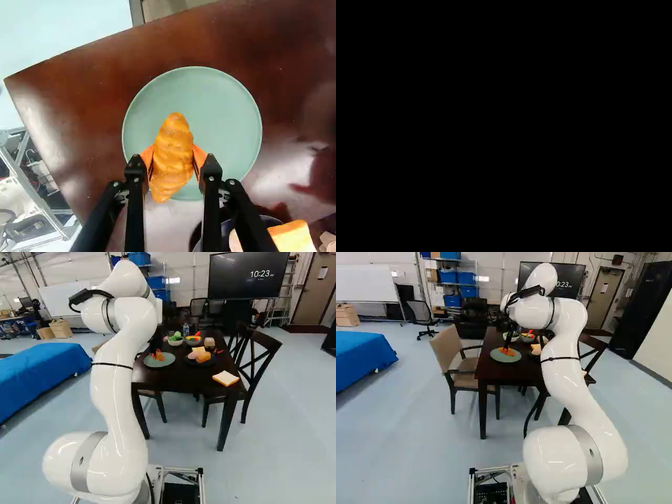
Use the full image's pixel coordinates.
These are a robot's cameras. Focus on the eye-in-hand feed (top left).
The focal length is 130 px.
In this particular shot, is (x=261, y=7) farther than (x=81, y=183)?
No

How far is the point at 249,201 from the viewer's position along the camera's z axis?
0.105m

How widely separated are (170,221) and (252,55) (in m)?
0.380

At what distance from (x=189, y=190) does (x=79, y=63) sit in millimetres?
313

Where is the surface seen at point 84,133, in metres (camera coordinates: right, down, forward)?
(-0.170, 0.006, 0.238)

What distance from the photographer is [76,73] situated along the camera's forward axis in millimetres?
216

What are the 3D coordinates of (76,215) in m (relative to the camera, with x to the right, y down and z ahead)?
(-0.218, 0.191, 0.276)

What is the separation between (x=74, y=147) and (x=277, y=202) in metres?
0.461

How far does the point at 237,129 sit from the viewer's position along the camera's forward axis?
23.5 cm

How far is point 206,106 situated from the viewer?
0.226 metres

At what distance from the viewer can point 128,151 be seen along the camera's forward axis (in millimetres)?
235

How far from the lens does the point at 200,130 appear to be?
0.779 feet

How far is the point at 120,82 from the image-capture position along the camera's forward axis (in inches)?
8.73

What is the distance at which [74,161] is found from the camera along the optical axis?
0.249 m

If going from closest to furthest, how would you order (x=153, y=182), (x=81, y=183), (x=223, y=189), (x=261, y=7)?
(x=223, y=189)
(x=153, y=182)
(x=261, y=7)
(x=81, y=183)

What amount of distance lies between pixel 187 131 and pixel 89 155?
0.210m

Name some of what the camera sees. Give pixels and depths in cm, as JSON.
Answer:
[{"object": "croissant", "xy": [172, 152], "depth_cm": 15.7}, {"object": "green plate", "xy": [226, 105], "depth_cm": 22.5}]

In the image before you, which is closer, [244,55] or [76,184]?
[244,55]
